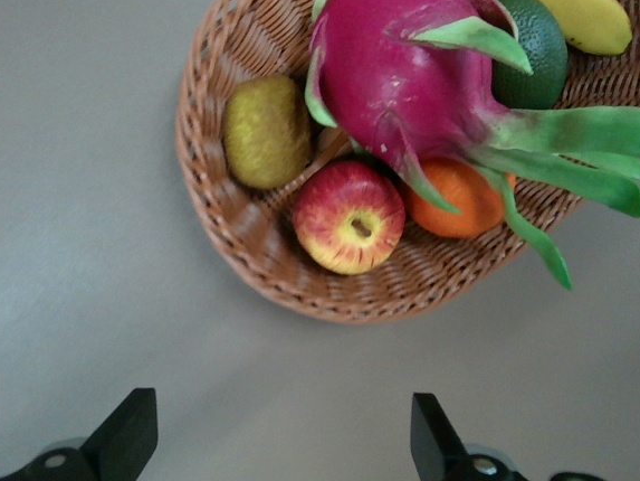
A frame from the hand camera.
farther from camera: the spot at pixel <611, 290> than the spot at pixel <312, 81>? Return a boolean.
Answer:
True
Which one is less deep in the scene, the apple located at <350, 217> or the spot at pixel <586, 270>?
Answer:
apple located at <350, 217>
Please tell me the depth of the spot at pixel <7, 111> as seen from the camera. Report lengths in m. Round it. Leave out the unit.
Answer:
0.29
How much distance lies between the apple located at <350, 217> and the spot at pixel <508, 141>, point to point in m? Round it. Leave out the unit.
Answer:
0.10
What distance separates the spot at pixel <611, 290> from the spot at pixel <312, 81> in m? Round it. Leave out the unit.
Answer:
0.33
